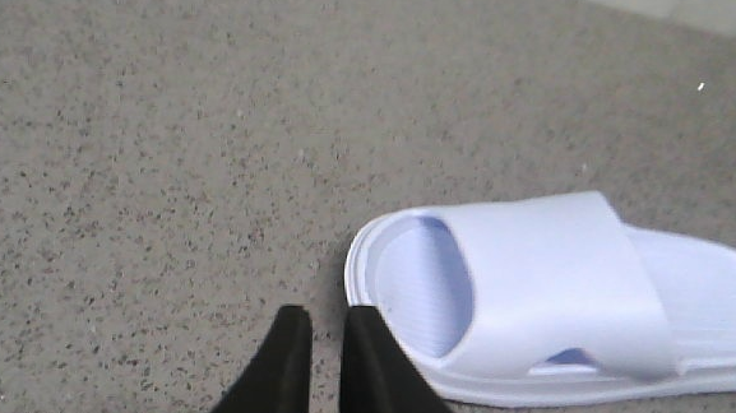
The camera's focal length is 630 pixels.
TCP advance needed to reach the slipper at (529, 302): 12 cm.
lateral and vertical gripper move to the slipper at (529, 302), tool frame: 8 cm to the right, 7 cm down.
